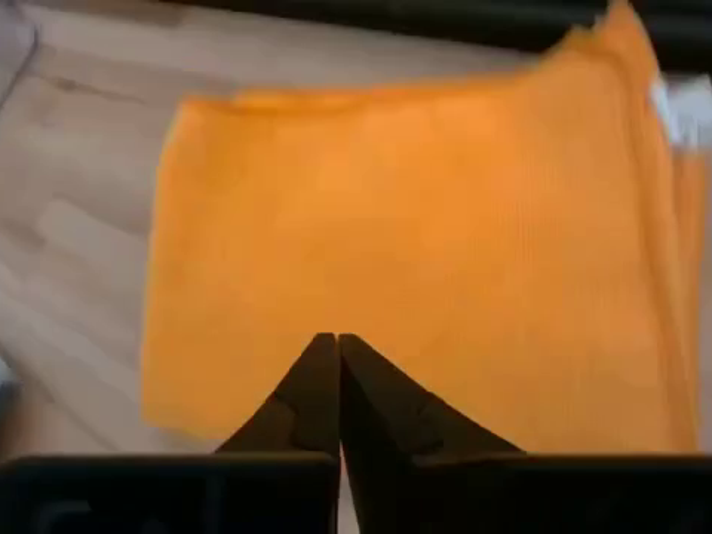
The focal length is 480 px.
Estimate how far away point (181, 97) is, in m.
0.26
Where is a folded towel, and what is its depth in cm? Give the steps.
Position in the image: (420, 252)
Opposite edges: (156, 208), (704, 231)
Size in pixels = √((704 − 156)² + (231 − 208)²) = 548 px
Physical size ≈ 20.4 cm
Distance = focal length × physical size / size in pixels = 480 × 20.4 / 548 = 17.9 cm
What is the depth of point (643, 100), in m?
0.16
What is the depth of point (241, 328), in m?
0.19
